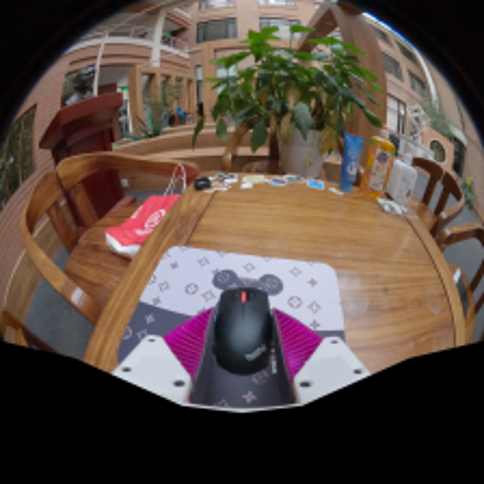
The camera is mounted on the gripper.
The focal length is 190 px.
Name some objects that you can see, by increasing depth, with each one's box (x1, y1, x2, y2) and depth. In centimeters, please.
1. patterned mouse pad: [119, 246, 346, 408]; 23.6 cm
2. orange bottle: [361, 127, 395, 199]; 35.4 cm
3. blue tube: [339, 134, 363, 192]; 37.6 cm
4. small black object: [194, 177, 212, 190]; 43.8 cm
5. red shopping bag: [106, 194, 179, 259]; 48.6 cm
6. wooden chair: [223, 125, 279, 175]; 89.9 cm

